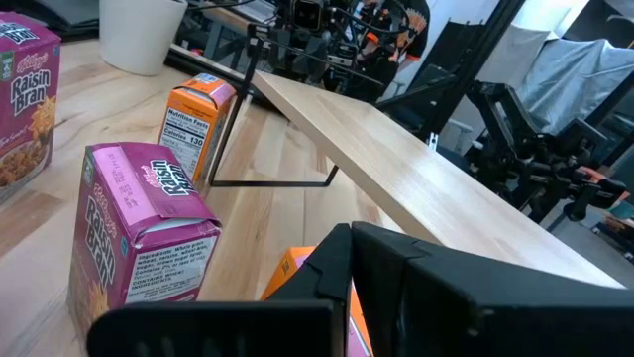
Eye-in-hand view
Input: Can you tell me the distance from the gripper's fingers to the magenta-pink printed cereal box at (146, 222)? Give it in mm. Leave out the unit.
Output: 87
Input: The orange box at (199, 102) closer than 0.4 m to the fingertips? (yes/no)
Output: Yes
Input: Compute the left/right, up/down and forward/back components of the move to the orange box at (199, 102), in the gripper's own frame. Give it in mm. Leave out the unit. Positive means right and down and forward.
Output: [-113, -26, 182]
